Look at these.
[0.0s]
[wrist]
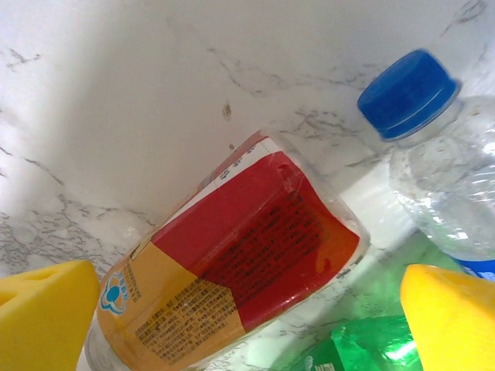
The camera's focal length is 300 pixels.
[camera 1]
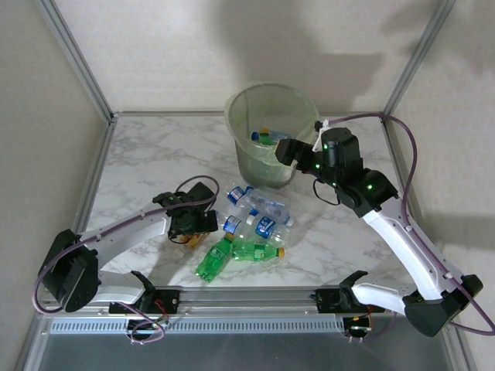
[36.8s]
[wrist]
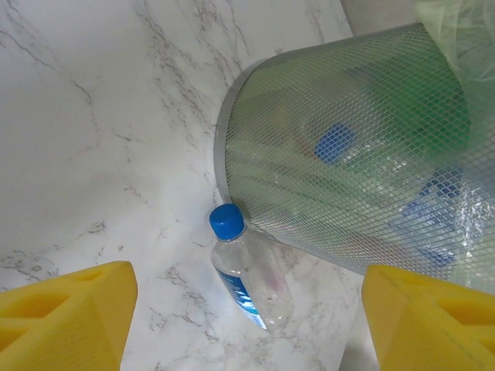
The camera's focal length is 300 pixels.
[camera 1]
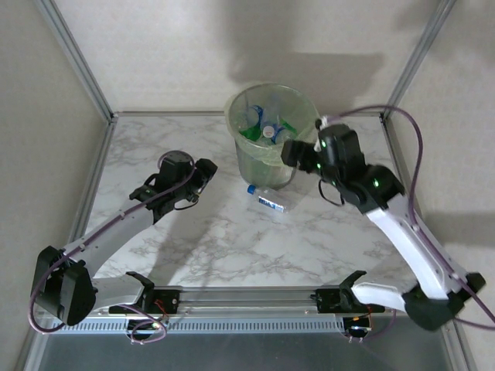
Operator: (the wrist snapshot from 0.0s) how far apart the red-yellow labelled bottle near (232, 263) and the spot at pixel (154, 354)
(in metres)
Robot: 0.045
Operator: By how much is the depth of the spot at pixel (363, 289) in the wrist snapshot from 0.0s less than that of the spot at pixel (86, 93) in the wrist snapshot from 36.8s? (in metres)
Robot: 0.042
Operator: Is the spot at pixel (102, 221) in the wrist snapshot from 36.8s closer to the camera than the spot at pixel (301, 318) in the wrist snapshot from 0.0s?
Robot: No
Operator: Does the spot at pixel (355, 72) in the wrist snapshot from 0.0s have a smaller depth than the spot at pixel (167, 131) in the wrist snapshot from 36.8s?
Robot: Yes
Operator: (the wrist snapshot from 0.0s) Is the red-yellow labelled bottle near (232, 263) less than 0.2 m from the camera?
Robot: Yes
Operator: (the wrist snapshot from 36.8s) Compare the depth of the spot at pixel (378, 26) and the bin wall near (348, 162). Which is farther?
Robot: spot at pixel (378, 26)
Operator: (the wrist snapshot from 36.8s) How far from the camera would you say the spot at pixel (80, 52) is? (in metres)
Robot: 0.201
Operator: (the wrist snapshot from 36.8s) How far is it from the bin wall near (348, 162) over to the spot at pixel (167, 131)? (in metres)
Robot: 0.150
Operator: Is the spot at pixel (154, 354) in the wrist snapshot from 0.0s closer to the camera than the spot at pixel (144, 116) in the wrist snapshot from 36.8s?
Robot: Yes
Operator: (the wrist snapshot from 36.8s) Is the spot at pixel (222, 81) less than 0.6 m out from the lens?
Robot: Yes
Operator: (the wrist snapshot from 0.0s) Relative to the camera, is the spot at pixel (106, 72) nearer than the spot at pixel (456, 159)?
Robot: No
